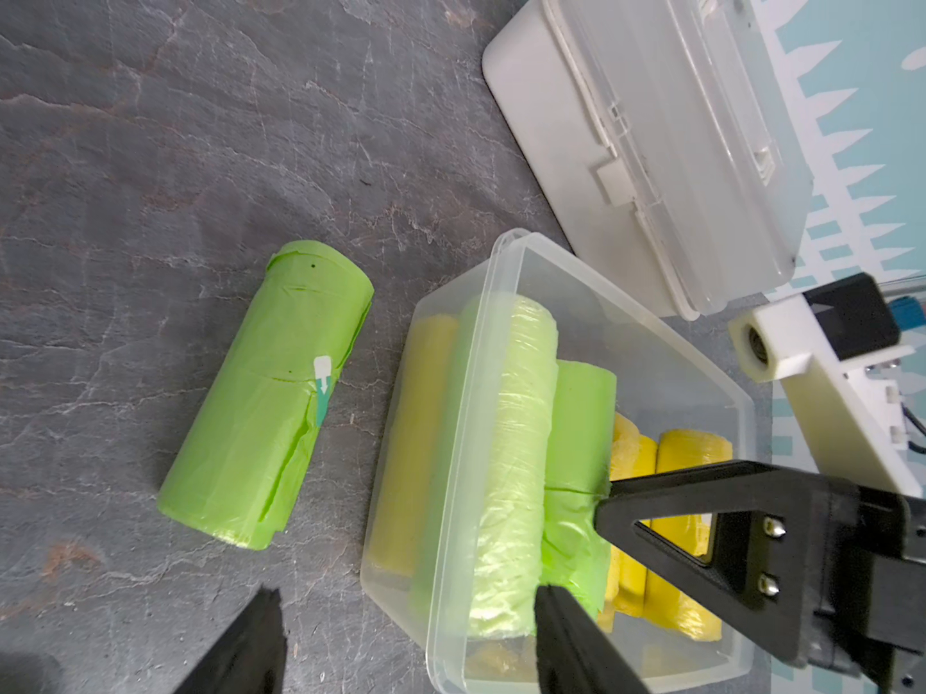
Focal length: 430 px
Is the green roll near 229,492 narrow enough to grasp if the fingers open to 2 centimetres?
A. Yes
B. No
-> B
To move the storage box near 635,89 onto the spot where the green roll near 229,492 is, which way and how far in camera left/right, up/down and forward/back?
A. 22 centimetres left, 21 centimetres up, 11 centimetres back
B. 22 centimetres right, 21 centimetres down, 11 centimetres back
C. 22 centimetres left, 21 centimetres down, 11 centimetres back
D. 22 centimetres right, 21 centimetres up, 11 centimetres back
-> C
